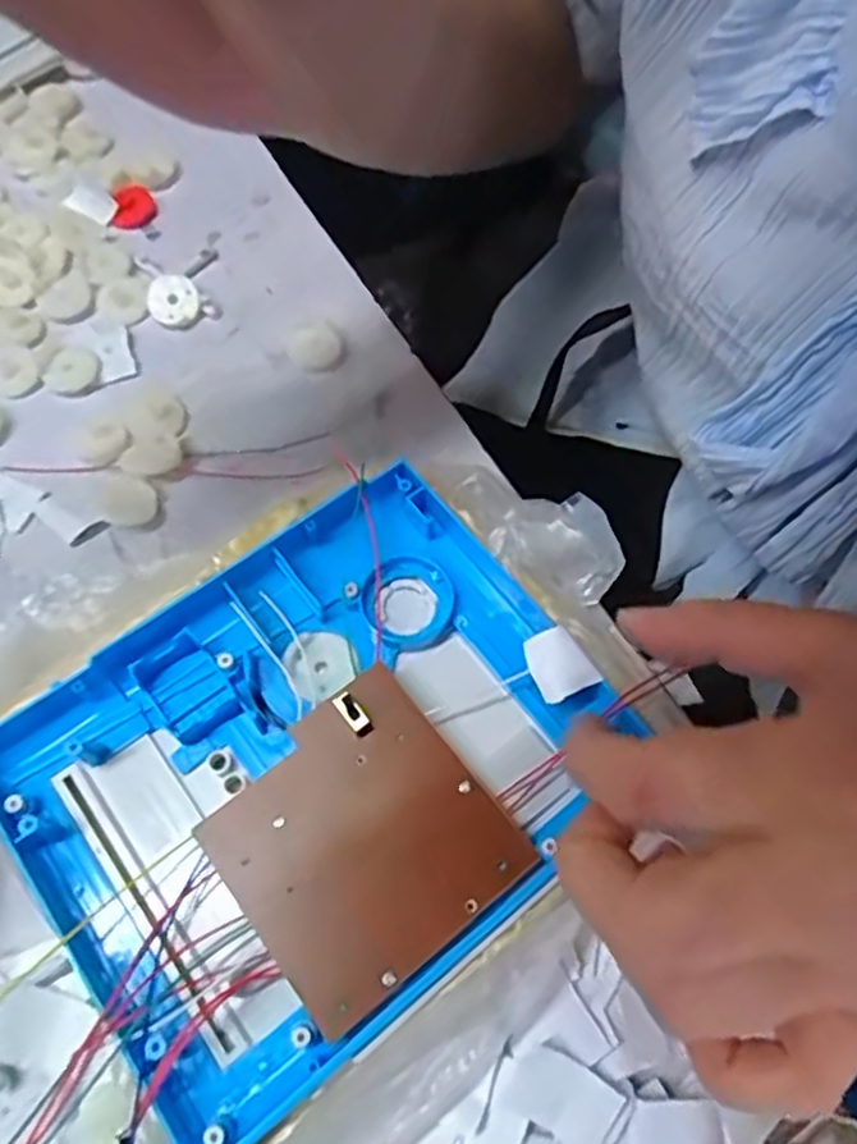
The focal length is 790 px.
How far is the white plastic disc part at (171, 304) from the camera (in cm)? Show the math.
Opposite edges: (146, 301), (201, 301)
True size ~ 2.5 cm
Size in the image = 201 - 146 = 55 px
Depth = focal length * true size / size in the image = 790 * 2.5 / 55 = 35.9 cm
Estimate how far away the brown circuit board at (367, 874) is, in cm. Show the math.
Opposite edges: (263, 944), (471, 770)
True size ~ 7.7 cm
Size in the image = sqrt((471 - 263)**2 + (944 - 770)**2) = 271 px
Depth = focal length * true size / size in the image = 790 * 7.7 / 271 = 22.4 cm
